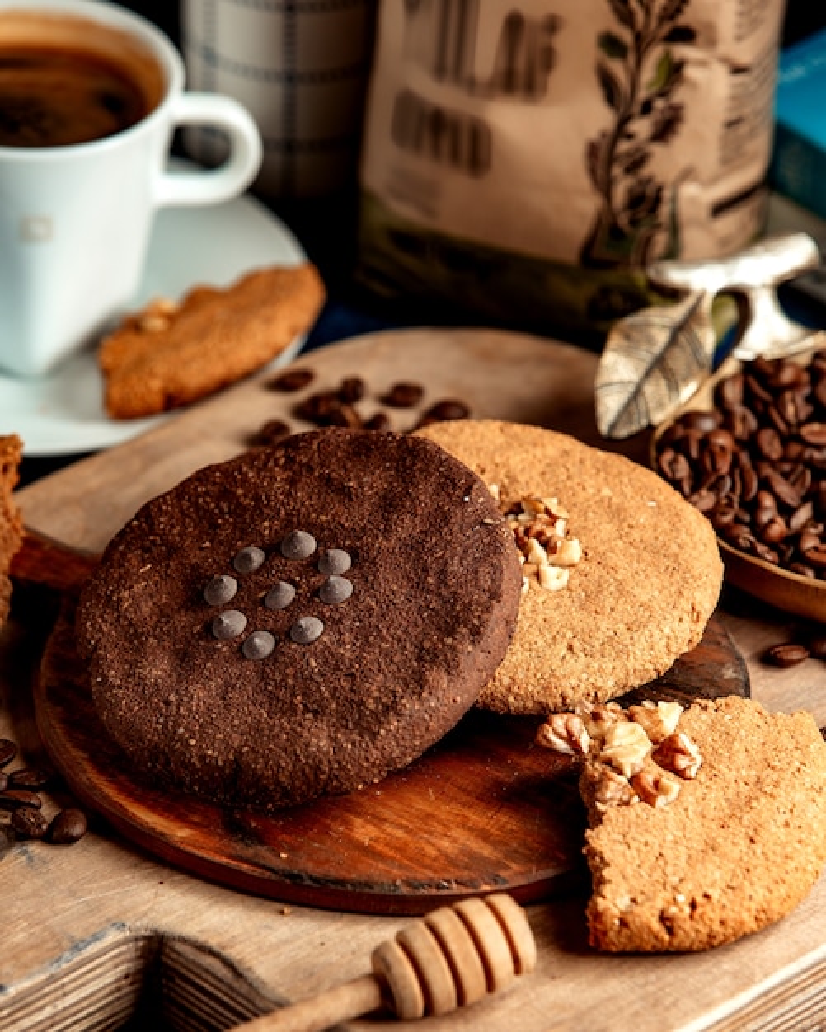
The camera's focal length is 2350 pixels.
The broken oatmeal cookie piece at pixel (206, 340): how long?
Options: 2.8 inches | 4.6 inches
2.8 inches
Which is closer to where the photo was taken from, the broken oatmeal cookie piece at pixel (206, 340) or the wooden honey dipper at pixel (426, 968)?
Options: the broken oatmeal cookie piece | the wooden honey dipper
the wooden honey dipper
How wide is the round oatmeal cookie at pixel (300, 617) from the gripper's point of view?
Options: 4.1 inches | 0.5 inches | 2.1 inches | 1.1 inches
4.1 inches
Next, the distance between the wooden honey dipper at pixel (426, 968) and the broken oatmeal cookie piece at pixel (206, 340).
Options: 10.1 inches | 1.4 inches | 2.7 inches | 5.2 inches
10.1 inches
